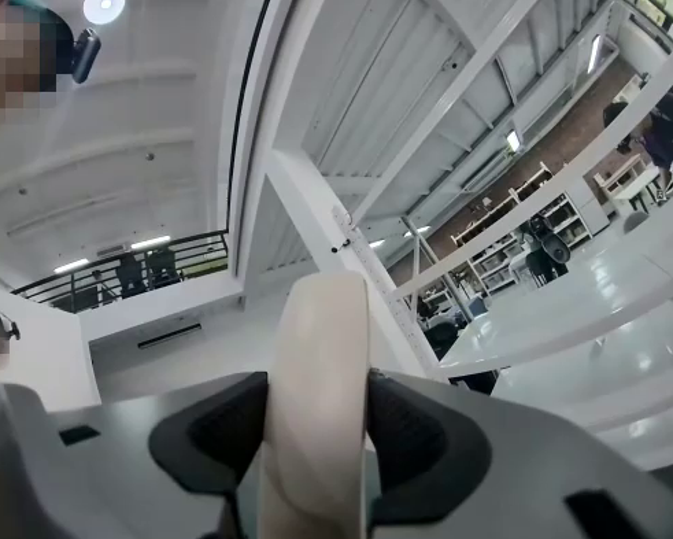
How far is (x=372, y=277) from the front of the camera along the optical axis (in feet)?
3.43

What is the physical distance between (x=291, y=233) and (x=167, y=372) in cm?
357.9

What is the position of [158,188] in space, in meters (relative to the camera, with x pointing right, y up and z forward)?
(-4.543, 2.138, 4.027)

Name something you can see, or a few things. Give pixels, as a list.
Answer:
- handset (315, 431)

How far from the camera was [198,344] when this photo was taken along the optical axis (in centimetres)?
349.9

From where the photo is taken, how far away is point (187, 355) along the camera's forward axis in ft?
10.81

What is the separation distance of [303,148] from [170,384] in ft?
14.82

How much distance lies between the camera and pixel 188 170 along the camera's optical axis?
4190 mm

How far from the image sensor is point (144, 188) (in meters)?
3.75

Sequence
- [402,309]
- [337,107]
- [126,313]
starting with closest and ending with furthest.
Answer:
[402,309] → [337,107] → [126,313]

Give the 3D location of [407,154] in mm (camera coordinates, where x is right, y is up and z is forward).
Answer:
(279, 439, 725)

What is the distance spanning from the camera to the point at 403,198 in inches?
44.02

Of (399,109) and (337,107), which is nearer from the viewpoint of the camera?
(337,107)

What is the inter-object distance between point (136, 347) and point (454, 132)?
5.29 m

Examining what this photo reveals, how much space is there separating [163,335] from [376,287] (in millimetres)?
4078

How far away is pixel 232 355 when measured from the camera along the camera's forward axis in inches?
147.99

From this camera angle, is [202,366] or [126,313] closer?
[126,313]

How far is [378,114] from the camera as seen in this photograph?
1762 millimetres
